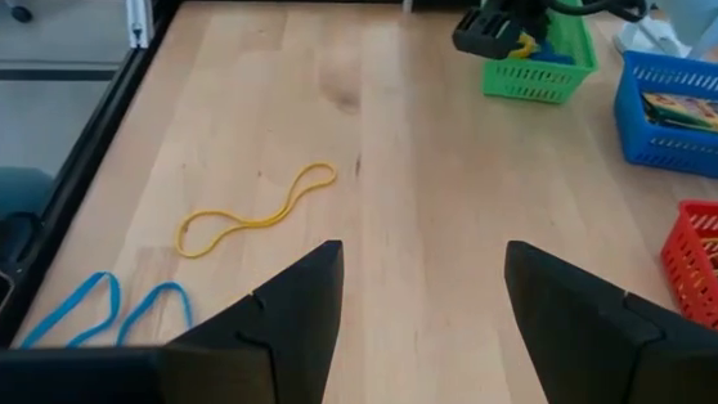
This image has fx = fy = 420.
(1) In the camera view, which way is the green basket at pixel x=528, y=80 from the blue basket at pixel x=717, y=156: left or right?
A: right B: left
Solution: B
(2) Is the blue basket at pixel x=717, y=156 down or up from the green basket at pixel x=528, y=80 as it appears in the image?
A: down B: up
Solution: A
